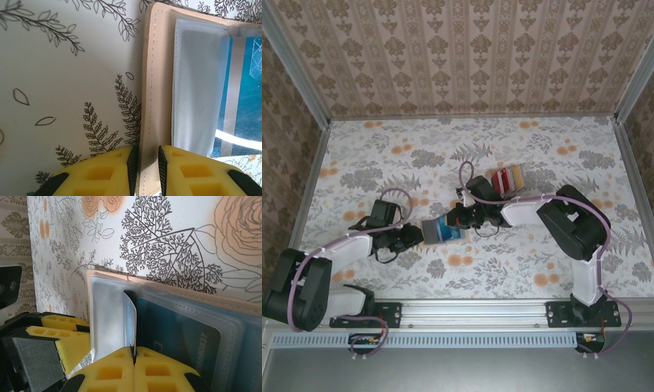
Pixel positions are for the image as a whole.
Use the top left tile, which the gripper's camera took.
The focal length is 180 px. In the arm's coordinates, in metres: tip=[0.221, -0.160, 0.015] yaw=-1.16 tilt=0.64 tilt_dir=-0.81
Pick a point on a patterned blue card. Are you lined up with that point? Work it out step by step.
Patterned blue card: pixel (257, 93)
Where the gripper would land if lowered straight down: (148, 152)
Error right in the picture ~ 0.085 m
Error up in the picture ~ 0.022 m
Picture right, in the arm's axes = (cos(yaw), sin(yaw)) = (cos(-1.16), sin(-1.16)) = (0.399, -0.917)
Picture up, in the arm's axes = (-sin(yaw), cos(yaw)) = (0.917, 0.399)
Move = error right * picture right + error up * picture up = 0.085 * (0.399, -0.917) + 0.022 * (0.917, 0.399) = (0.054, -0.069) m
New position = tip + move = (0.221, -0.160) + (0.054, -0.069) = (0.275, -0.229) m
Distance to move = sqrt(0.054**2 + (-0.069)**2) = 0.088 m
Lined up (within 0.02 m)? 0.088 >= 0.02, so no
